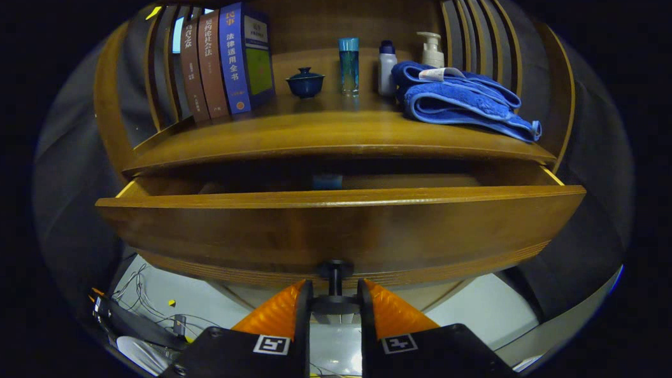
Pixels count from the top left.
> Need depth of the tabletop seen at 319,137 from the camera. Use millimetres.
~158 millimetres
> Estimate depth: the drawer seen at 338,226. Use millimetres.
~111 millimetres
> Which is nearer to us in this shot, the tall blue translucent bottle seen at 349,65 or the dark knob seen at 335,271?
the dark knob
> Is it more than 670 millimetres from the camera to the small dark blue lidded cup seen at 305,81?
no
> I'm trying to figure out if the folded blue towel seen at 462,98 or the dark cap seen at 386,48 is closer to the camera. Which?
the folded blue towel
> Give the depth of the spot at 320,284 relative to the camera. Use millimetres.
~141 millimetres
> I'd like to know which is nearer the camera: the spot at 450,91 or the spot at 324,71.
the spot at 450,91
> checking depth order, the spot at 332,148 or the spot at 308,132 nearer the camera?
the spot at 332,148
